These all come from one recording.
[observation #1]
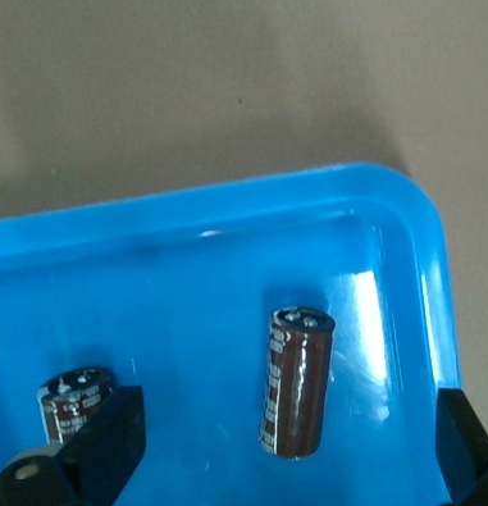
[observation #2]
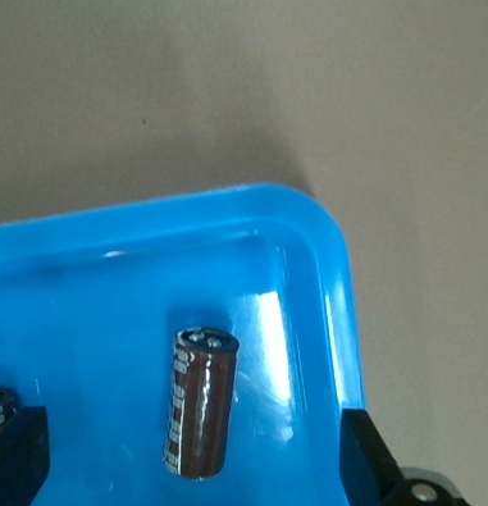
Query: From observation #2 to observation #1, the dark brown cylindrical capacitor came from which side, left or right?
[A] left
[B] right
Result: [A]
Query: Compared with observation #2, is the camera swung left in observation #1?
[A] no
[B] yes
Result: [B]
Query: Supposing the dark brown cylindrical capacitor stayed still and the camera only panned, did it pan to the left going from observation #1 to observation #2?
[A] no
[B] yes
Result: [A]
